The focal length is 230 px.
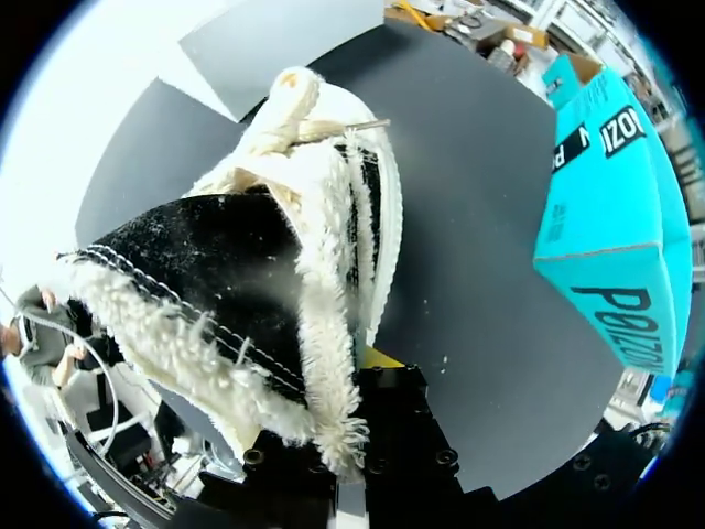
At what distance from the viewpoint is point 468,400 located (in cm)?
18.2

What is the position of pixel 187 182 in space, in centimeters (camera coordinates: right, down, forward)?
(-19.7, -9.4, 21.4)

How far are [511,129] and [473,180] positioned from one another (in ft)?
0.36

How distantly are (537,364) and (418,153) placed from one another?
263 mm

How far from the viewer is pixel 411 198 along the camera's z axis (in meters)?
0.20

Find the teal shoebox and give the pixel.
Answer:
[617,220]

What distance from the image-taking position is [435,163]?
204mm

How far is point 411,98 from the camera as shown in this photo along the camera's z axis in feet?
0.69

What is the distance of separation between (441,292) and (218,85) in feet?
0.98

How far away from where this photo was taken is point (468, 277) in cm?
19.3

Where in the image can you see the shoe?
(255, 277)

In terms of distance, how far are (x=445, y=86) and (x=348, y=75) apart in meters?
0.12

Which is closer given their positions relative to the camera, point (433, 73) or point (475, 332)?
point (475, 332)

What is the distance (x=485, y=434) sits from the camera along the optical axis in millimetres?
176

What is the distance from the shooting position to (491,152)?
0.20 meters

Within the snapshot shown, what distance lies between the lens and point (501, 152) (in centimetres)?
20.1

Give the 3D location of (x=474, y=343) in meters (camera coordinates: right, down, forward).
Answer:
(0.113, 0.076, 0.187)
